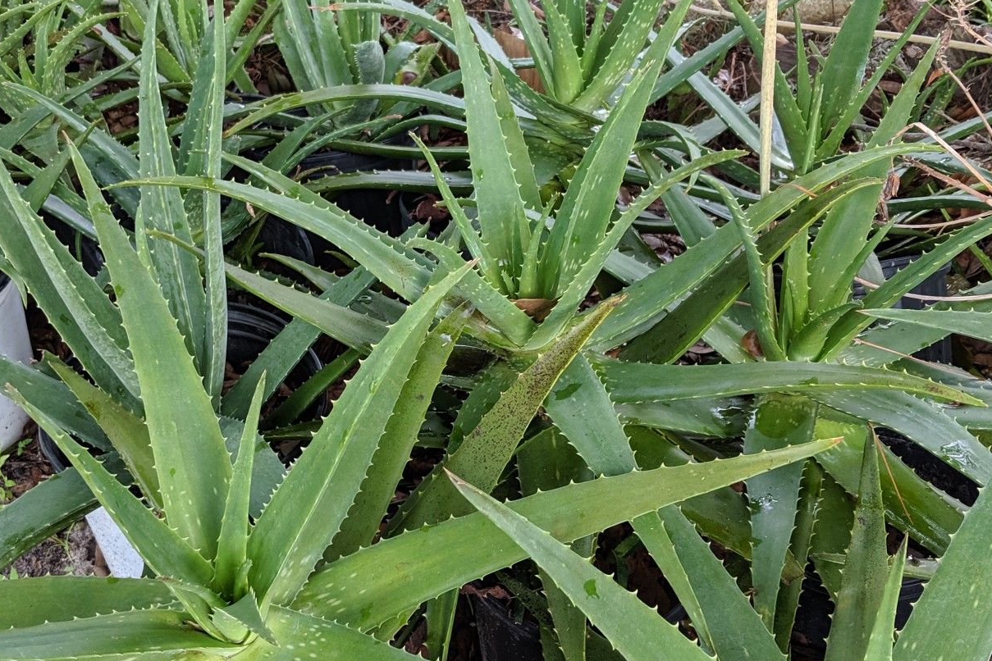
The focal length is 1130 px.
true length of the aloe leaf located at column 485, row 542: 0.40 m
